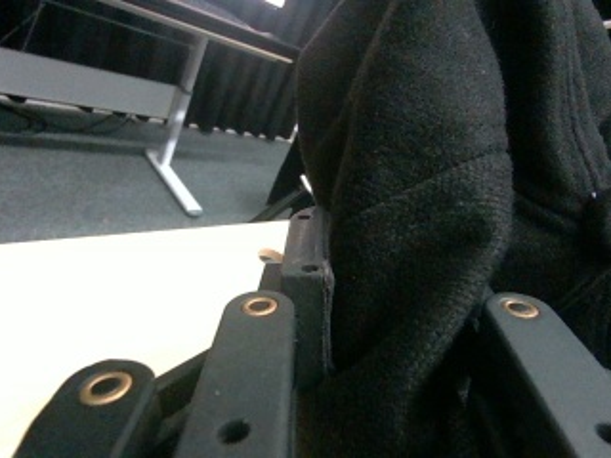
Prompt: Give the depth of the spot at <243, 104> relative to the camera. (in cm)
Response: 252.1 centimetres or so.

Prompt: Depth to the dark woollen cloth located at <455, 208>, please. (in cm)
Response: Maybe 7.5 centimetres.

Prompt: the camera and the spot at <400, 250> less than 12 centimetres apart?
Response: yes

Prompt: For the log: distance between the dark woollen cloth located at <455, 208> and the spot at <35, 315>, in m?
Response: Around 0.430 metres, point to point.

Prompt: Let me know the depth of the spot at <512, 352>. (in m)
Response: The camera is 0.061 metres from the spot at <512, 352>.

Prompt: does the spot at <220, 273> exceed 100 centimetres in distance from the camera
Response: no

